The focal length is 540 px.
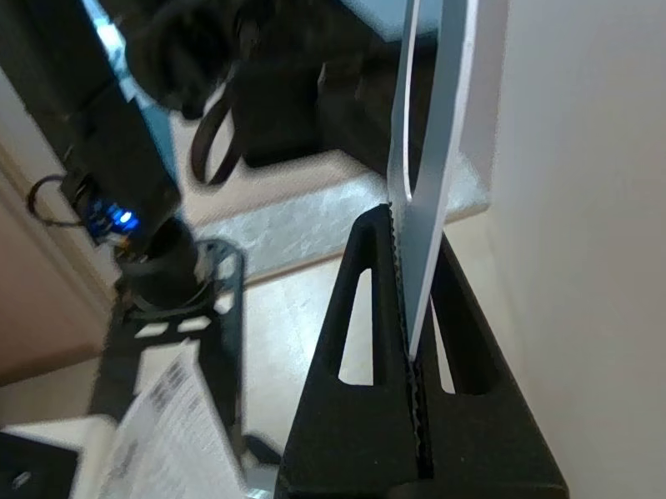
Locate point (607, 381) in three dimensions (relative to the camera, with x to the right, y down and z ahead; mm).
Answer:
(347, 168, 666)

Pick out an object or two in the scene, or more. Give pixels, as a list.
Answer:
- sign [428,161]

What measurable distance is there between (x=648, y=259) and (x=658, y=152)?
0.355ft

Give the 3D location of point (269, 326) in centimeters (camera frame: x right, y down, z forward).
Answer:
(-14.2, 17.4, 121.2)

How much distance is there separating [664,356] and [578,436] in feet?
1.136

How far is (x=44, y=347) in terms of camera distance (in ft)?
3.730

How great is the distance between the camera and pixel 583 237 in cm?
69.0

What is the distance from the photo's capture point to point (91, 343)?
3.837 ft

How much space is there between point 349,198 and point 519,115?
0.603 metres

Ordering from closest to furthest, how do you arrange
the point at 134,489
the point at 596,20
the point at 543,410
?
1. the point at 134,489
2. the point at 596,20
3. the point at 543,410

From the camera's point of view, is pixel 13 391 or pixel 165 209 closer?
pixel 165 209

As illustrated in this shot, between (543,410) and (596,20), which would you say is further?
(543,410)

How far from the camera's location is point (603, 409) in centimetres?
69.0

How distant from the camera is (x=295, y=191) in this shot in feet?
4.864

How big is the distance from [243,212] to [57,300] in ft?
1.760

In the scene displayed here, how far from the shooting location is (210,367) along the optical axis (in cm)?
52.6

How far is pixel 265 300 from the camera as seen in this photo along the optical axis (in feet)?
4.150

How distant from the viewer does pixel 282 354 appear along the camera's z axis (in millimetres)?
1159
